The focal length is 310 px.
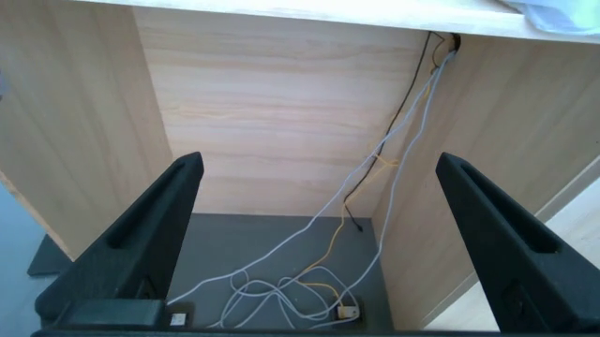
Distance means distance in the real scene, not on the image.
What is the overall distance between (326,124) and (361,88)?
0.143m

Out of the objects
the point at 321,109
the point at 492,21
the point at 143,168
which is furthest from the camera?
the point at 321,109

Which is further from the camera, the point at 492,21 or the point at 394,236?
the point at 394,236

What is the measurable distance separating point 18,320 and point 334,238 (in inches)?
38.87

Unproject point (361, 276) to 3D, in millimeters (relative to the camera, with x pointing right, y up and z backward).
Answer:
(209, -338, -1054)

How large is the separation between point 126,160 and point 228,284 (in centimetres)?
53.9

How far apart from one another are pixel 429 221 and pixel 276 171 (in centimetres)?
48.8

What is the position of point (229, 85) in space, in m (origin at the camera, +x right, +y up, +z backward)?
(-0.182, 0.237, -0.782)

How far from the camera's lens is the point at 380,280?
105.4 cm

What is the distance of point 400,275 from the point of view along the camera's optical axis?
936mm

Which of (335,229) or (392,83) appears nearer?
(392,83)

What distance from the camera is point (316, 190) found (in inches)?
42.70

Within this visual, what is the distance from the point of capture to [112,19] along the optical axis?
580mm

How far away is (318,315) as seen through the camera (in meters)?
0.975

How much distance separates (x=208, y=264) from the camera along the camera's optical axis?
1.039 metres

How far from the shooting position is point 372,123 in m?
0.879

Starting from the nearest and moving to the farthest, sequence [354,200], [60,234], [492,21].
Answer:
[492,21], [60,234], [354,200]

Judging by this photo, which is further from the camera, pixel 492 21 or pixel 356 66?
pixel 356 66

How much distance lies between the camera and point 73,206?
0.503 metres

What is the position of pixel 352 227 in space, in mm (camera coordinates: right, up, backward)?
(199, -189, -1161)

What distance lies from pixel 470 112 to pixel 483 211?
0.623 meters

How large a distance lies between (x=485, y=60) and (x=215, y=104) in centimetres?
63.2

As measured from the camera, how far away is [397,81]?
784mm
